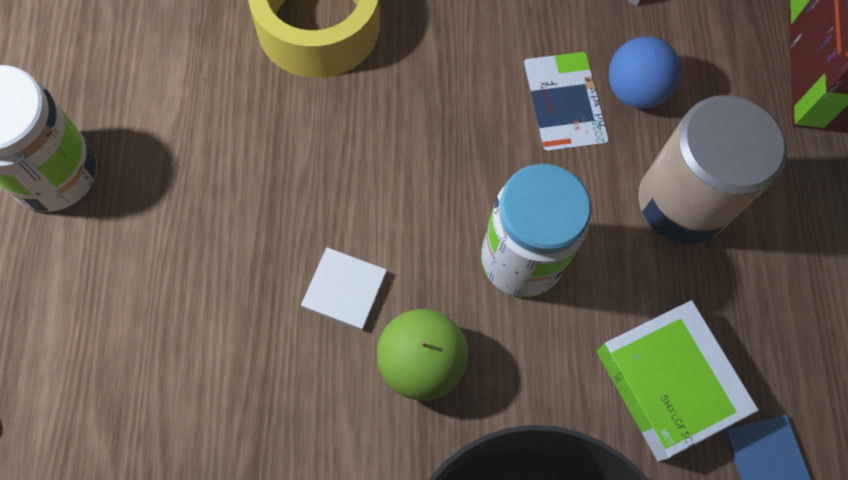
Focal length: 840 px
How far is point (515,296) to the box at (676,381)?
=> approx. 131 millimeters
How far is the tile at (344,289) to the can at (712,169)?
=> approx. 274 millimeters
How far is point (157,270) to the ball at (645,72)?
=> approx. 404 millimeters
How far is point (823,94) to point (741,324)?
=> approx. 188 millimeters
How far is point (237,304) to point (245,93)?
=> approx. 179 millimeters
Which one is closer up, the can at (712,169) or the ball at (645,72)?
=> the can
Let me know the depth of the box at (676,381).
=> approx. 592 millimeters
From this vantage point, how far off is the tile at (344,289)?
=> approx. 628 millimeters
